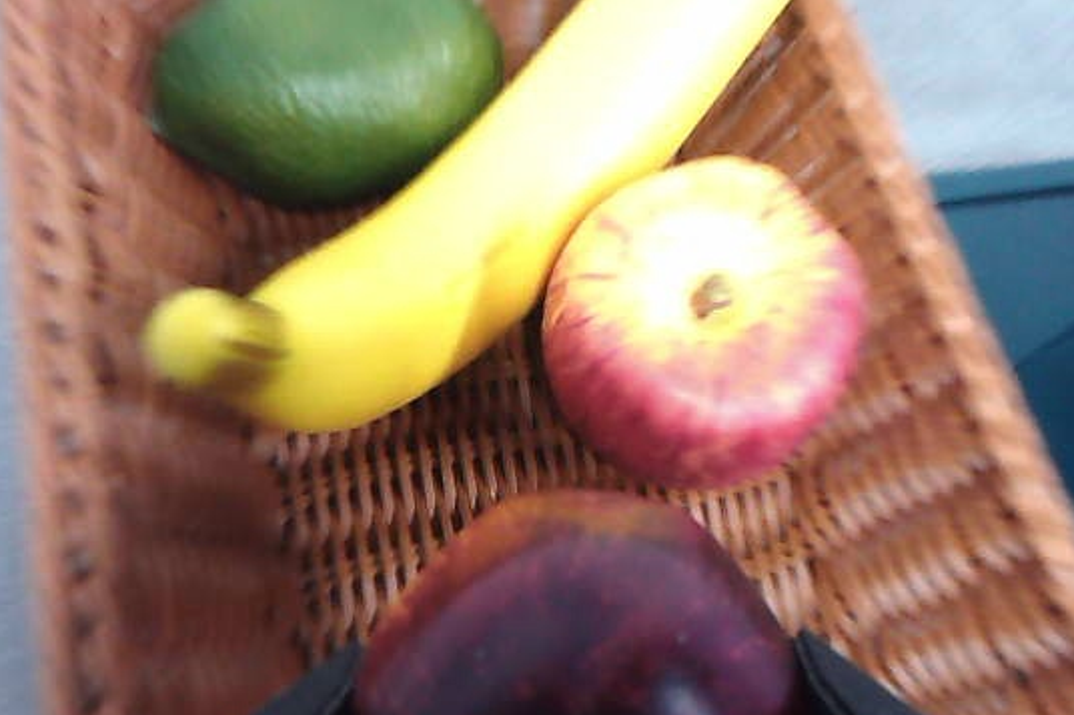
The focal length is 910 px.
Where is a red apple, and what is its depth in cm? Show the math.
Pixel: (704, 315)
Opposite edges: (585, 439), (813, 211)
Apparent size = sqrt((813 - 585)**2 + (439 - 211)**2) = 322 px
Real size ~ 6.8 cm
Depth = focal length * real size / apparent size = 910 * 6.8 / 322 = 19.2 cm
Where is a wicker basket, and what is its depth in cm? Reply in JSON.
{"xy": [215, 549], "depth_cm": 19.0}
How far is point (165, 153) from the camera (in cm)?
22.0
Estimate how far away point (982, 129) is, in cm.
31.5
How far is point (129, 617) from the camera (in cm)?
15.8
